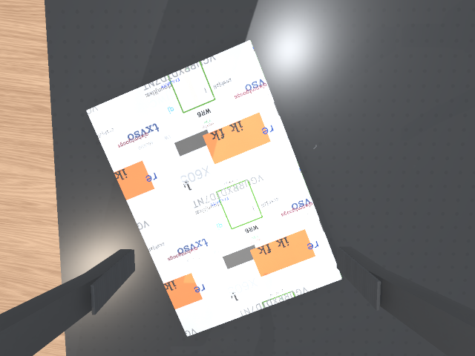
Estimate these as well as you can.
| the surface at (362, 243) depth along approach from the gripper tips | 12.5 cm |
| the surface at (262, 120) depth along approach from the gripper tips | 11.7 cm |
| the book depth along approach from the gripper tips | 11.9 cm |
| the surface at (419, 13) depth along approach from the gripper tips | 12.1 cm |
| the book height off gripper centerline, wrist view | 2.0 cm up |
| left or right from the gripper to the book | Left |
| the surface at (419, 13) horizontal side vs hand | Right |
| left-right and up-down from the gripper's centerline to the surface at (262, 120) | 2.5 cm to the right, 8.6 cm up |
